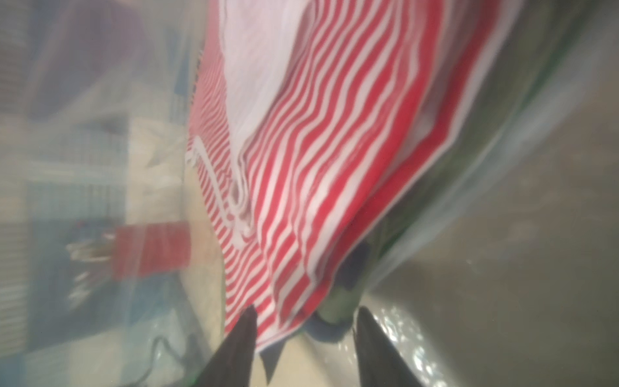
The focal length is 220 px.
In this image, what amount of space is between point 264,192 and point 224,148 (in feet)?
0.28

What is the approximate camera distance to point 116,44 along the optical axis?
0.45 m

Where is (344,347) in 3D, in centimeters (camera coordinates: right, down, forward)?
(2.1, 8.7, 13.3)

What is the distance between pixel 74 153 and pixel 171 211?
20.6 cm

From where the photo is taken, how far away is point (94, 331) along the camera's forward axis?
18.94 inches

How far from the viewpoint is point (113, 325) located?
50.1 centimetres

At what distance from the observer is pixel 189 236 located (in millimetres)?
430

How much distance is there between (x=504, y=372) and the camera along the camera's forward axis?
78 mm

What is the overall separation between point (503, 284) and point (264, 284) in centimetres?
11.2

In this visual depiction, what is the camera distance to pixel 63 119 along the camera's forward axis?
1.362ft

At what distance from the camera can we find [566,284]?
0.222 ft

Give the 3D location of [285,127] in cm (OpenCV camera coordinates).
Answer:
(-1.2, -3.0, 10.7)

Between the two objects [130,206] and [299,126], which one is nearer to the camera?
[299,126]

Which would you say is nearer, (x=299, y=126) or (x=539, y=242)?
(x=539, y=242)

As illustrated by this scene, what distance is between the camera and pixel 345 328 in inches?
4.04

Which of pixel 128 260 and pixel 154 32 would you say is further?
pixel 154 32

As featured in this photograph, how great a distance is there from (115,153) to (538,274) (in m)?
0.64
